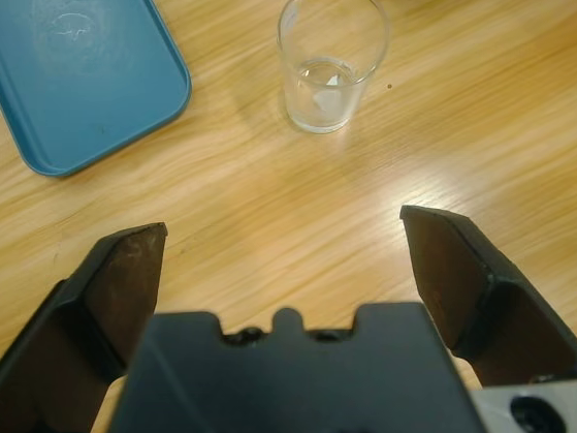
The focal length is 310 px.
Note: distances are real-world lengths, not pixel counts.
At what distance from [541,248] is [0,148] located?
509 mm

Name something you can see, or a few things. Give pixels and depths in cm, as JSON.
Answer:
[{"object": "tumbler", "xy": [328, 61], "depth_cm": 29.0}]

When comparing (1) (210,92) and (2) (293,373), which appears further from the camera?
(1) (210,92)

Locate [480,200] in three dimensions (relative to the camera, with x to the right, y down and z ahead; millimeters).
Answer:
(170, -13, 276)

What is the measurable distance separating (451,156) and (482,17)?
133 millimetres

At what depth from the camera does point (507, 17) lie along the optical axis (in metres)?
0.29

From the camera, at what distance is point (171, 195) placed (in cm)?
28.4

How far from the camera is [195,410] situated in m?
0.04

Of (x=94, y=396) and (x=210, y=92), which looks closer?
(x=94, y=396)

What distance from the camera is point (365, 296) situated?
269 mm

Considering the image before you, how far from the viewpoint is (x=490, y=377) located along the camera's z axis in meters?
0.07

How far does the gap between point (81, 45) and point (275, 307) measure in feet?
1.01

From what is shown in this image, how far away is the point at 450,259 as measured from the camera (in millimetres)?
86

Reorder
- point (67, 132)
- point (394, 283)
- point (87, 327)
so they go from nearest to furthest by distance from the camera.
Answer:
point (87, 327)
point (394, 283)
point (67, 132)

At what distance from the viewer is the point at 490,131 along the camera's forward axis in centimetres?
28.3

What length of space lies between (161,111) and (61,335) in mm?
265

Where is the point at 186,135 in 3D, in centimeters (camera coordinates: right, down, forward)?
(-9.4, -7.4, 29.0)

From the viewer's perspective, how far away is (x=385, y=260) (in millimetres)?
272
